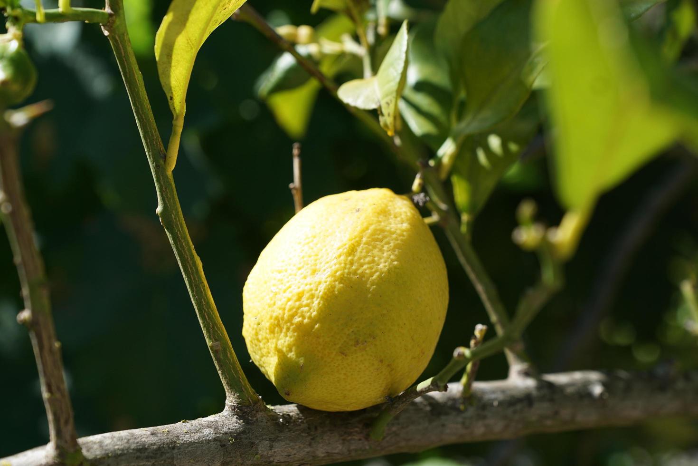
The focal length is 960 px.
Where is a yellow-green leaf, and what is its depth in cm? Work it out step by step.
Position in the image: (382, 85)
Edges: (369, 109), (405, 21)
Size in pixels = √((405 − 369)² + (109 − 21)²) = 95 px
Real size ≈ 3.4 cm
Depth = focal length × real size / size in pixels = 960 × 3.4 / 95 = 34.4 cm
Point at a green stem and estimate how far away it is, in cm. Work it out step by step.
Position in the image: (455, 367)
Edges: (370, 433), (539, 309)
Size in pixels = √((539 − 370)² + (433 − 309)²) = 210 px
Real size ≈ 6.8 cm
Depth = focal length × real size / size in pixels = 960 × 6.8 / 210 = 31.1 cm
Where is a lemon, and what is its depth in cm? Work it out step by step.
Position in the image: (347, 302)
Edges: (295, 400), (401, 197)
Size in pixels = √((401 − 295)² + (400 − 197)²) = 229 px
Real size ≈ 7.5 cm
Depth = focal length × real size / size in pixels = 960 × 7.5 / 229 = 31.4 cm
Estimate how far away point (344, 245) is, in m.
0.32
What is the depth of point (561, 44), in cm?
20.4
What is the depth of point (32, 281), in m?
0.28
